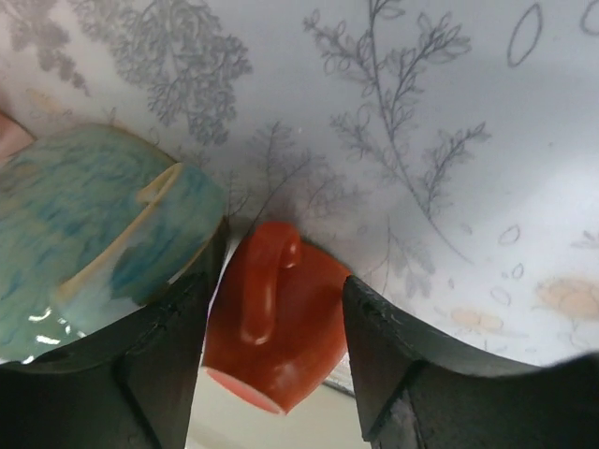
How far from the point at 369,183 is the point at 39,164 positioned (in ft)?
0.379

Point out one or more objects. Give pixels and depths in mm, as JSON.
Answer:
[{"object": "red mug", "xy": [279, 323], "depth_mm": 142}, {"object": "teal mug", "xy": [59, 253], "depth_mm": 120}]

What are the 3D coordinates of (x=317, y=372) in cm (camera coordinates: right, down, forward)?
(0.7, 5.5, 14.8)

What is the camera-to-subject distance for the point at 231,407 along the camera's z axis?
0.903 ft

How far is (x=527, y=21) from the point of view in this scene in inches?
2.91

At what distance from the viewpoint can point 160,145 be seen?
15.2 cm

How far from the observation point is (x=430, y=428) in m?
0.064

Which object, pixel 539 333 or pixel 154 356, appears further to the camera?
pixel 539 333

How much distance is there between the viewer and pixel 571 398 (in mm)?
38

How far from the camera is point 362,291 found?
0.121 meters

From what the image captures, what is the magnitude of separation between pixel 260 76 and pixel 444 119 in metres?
0.048

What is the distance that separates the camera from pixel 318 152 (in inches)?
4.73

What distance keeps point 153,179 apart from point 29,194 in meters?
0.040

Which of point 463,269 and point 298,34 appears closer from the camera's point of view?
point 298,34

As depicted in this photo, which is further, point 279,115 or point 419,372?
point 279,115

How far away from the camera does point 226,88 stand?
116mm

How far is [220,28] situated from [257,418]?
0.812 feet

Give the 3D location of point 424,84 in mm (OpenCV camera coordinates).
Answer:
(28, -31, 91)
